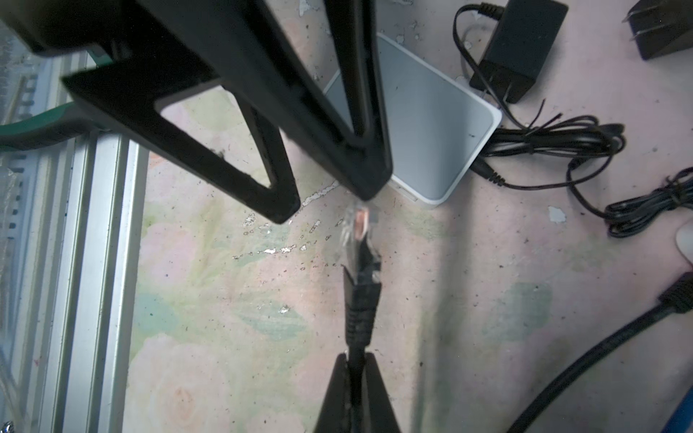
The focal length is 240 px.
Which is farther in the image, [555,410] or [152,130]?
[555,410]

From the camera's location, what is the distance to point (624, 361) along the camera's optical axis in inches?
6.04

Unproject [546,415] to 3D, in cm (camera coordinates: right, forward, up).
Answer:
(12.4, 15.5, -11.3)

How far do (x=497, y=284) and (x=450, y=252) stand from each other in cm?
3.6

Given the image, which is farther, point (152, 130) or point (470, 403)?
point (470, 403)

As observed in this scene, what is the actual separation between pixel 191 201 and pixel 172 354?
0.357ft

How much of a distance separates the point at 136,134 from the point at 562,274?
231 mm

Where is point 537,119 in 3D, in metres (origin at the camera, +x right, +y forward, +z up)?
(0.128, 0.170, 0.070)

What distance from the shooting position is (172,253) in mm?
188

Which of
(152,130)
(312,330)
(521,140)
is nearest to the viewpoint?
(152,130)

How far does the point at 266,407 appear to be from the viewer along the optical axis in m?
0.173

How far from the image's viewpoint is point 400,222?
173 millimetres

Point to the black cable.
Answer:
(356, 346)

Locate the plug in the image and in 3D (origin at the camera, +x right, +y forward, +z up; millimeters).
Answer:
(356,232), at (1, 69, -2)

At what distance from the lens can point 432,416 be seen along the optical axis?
0.162 metres

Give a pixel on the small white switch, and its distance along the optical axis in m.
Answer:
[431,127], 0.153 m

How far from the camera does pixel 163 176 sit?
19.4cm

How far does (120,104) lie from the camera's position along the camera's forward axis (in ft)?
0.252

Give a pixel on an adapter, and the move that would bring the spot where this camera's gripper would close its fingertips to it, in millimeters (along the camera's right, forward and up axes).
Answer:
(521, 40), offset (104, 55, 157)

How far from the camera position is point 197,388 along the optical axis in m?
0.179

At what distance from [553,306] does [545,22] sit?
0.166 meters
